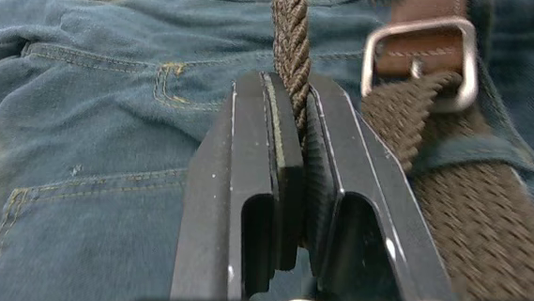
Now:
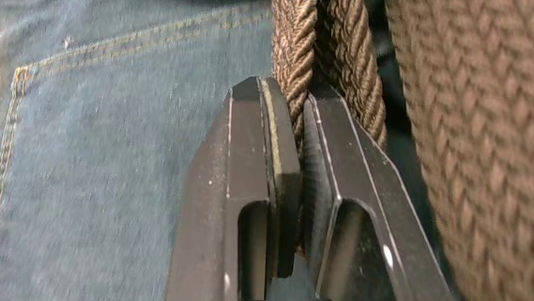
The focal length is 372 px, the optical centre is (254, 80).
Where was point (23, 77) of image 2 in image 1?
[20, 200]
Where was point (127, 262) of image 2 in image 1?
out of view
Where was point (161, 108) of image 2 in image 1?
[169, 251]
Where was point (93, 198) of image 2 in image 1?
out of view
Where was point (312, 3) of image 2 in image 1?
moved
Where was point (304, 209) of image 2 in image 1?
on the gripper
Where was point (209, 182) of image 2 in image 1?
on the gripper
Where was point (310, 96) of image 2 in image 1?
on the gripper
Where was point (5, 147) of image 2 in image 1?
out of view
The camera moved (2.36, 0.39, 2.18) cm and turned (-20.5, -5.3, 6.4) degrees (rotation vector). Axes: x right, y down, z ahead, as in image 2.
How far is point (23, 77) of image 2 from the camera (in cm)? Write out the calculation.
Same point in image 1: (20, 200)
Lens distortion: small
Corrected for the turn = (20, 200) rotated by (20.5, 5.3, -6.4) degrees = (83, 81)
Disparity in x = 83 − 23 = 60 px
Pixels from centre = 83 − 254 = -171 px
Depth = (focal length × move right − pixels from centre × move ahead) / disparity = (372 × 2.36 − (-171) × 2.18) / 60 = (877.92 − (-372.78)) / 60 = 1250.7 / 60 = 20.8 cm
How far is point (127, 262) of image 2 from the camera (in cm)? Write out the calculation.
Same point in image 1: out of view, so can't triangulate
Depth by eye ≈ 14.3 cm
